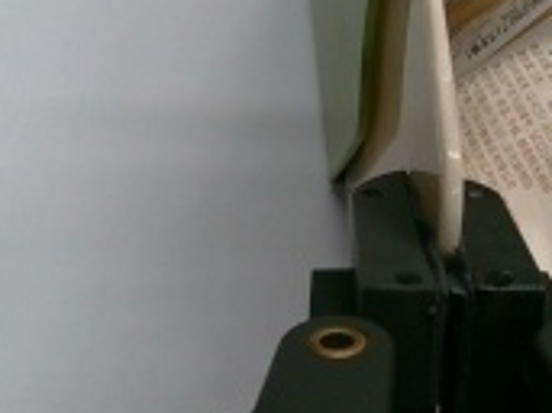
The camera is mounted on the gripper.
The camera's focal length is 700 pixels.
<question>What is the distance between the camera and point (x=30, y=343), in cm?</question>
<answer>It's roughly 18.6 cm from the lens.</answer>
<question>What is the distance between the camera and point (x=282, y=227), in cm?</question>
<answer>It's roughly 20.5 cm from the lens.</answer>
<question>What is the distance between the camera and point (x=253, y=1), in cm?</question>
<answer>It's roughly 25.3 cm from the lens.</answer>
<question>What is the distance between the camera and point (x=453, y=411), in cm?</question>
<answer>It's roughly 8.4 cm from the lens.</answer>
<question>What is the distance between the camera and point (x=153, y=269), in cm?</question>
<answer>It's roughly 19.8 cm from the lens.</answer>
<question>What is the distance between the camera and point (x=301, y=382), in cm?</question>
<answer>It's roughly 6.8 cm from the lens.</answer>
